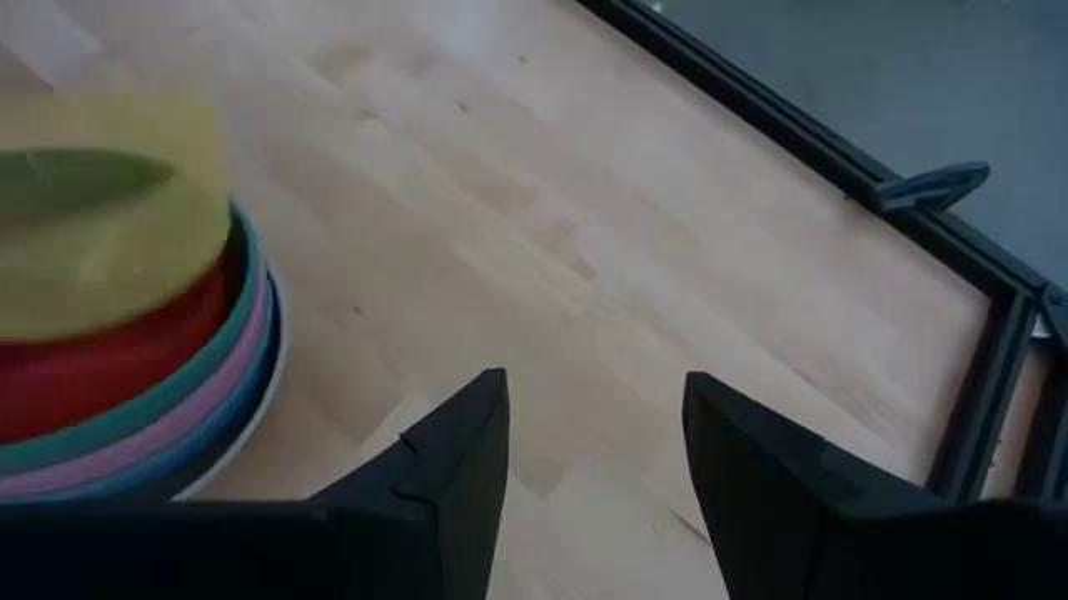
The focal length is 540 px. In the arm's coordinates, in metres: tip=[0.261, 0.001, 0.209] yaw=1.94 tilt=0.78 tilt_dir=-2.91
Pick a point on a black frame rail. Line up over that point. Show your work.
Black frame rail: pixel (1002, 384)
Where the gripper would land: (504, 488)
Error right in the picture ≈ 0.357 m
Error up in the picture ≈ 0.074 m
Picture right, in the arm's axes = (cos(yaw), sin(yaw)) = (cos(1.94), sin(1.94)) = (-0.361, 0.933)
Picture up, in the arm's axes = (-sin(yaw), cos(yaw)) = (-0.933, -0.361)
Move = error right × picture right + error up × picture up = 0.357 × (-0.361, 0.933) + 0.074 × (-0.933, -0.361) = (-0.198, 0.306) m
Target = tip + move = (0.261, 0.001) + (-0.198, 0.306) = (0.063, 0.307) m
Length of the move = √((-0.198)² + 0.306²) = 0.364 m
Lined up to begin with (within 0.02 m)? 0.364 ≥ 0.02, so no
